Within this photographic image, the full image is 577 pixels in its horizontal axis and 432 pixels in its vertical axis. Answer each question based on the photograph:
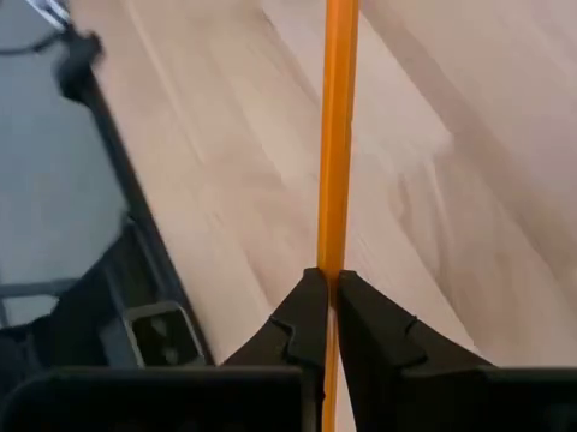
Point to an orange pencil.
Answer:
[335, 132]

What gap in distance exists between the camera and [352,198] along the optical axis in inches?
8.35

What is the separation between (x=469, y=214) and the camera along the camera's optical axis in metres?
0.184

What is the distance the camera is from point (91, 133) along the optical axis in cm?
32.8

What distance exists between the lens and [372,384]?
0.074 metres

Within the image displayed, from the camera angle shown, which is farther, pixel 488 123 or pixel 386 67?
pixel 386 67

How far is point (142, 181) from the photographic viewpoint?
0.961ft

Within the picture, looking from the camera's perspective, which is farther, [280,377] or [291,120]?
[291,120]

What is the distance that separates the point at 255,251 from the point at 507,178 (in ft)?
0.465

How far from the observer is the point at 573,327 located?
161 mm

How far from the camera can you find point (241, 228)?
0.246 metres

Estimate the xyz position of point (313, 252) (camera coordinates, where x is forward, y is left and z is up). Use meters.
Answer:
(0.220, -0.014, -0.021)

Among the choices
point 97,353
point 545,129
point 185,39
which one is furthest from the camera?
point 185,39

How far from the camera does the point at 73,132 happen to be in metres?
0.339

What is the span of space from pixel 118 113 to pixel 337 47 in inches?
10.87

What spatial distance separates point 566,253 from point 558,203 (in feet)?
0.073

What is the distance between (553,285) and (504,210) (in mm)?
38

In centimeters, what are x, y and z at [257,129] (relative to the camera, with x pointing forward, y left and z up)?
(24.6, 1.9, 5.5)
